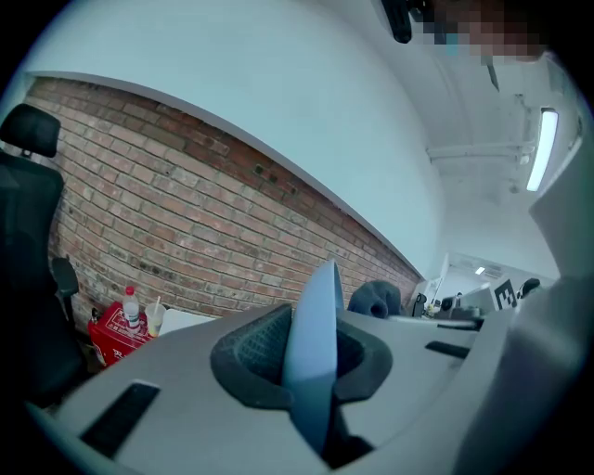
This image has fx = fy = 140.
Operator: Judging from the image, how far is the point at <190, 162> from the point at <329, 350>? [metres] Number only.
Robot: 0.715
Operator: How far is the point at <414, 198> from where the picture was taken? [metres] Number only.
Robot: 1.057
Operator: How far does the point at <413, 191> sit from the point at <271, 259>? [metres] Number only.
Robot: 1.344
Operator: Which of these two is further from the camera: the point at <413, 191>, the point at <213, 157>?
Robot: point at <413, 191>
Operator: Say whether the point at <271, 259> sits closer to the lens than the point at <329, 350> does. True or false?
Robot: False.
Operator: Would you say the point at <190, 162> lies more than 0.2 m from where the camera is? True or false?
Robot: True.
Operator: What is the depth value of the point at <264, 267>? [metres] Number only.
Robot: 0.692
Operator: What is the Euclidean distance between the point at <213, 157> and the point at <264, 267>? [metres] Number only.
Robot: 0.566
